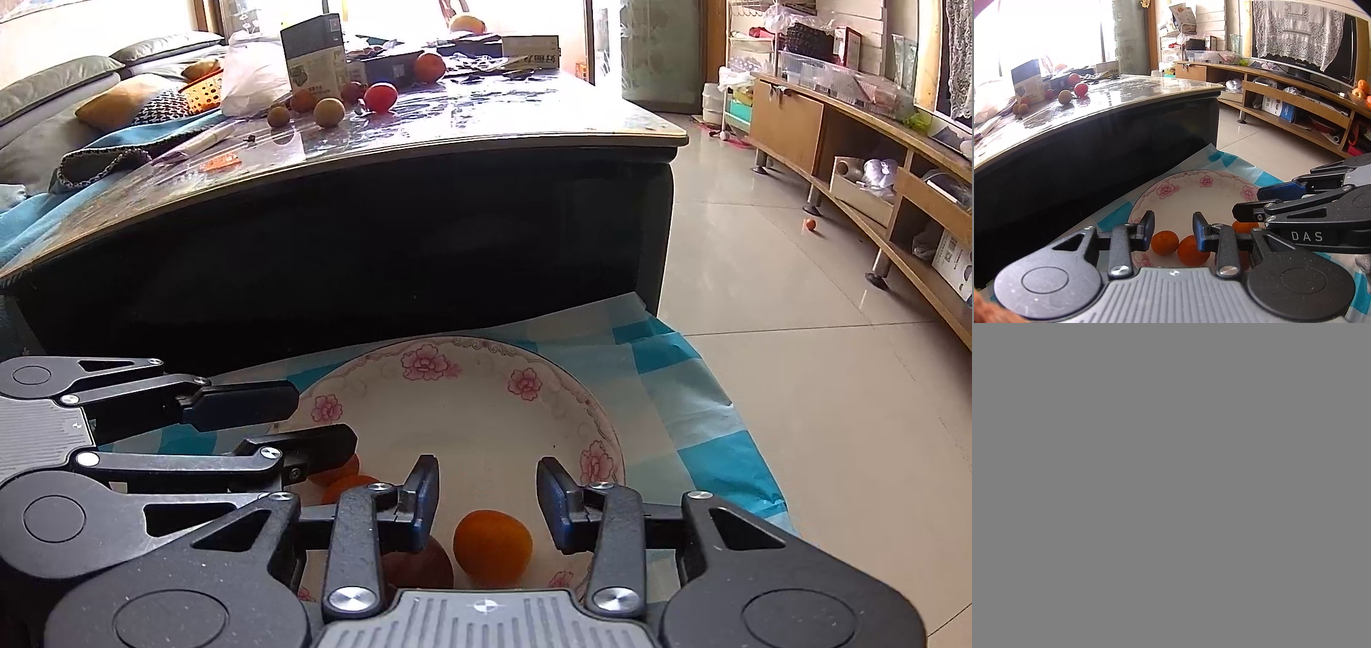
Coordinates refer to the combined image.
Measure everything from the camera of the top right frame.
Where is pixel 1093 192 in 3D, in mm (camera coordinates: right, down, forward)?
(-108, 27, 230)

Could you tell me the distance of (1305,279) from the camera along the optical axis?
45mm

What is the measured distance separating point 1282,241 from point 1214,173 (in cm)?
18.6

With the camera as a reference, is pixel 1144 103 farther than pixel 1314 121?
No

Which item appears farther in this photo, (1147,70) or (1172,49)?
(1147,70)

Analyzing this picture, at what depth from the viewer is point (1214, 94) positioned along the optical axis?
0.907ft

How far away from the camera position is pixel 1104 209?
24.6 centimetres

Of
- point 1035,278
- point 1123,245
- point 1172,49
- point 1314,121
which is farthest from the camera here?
point 1172,49

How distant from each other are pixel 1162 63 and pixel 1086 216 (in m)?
1.98

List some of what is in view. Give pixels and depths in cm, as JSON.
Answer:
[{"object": "plate", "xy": [1192, 183], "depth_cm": 25.9}, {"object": "box", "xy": [1028, 82], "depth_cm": 32.7}]

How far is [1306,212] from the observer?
8.8 cm

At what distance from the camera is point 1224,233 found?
0.10m

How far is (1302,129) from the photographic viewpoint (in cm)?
86.1

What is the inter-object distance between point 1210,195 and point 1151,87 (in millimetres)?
198

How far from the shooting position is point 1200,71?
4.444 ft

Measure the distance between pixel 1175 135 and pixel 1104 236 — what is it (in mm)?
211

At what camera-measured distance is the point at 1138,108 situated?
8.41 inches

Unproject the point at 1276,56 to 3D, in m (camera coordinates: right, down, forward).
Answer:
(0.670, -0.763, 0.903)
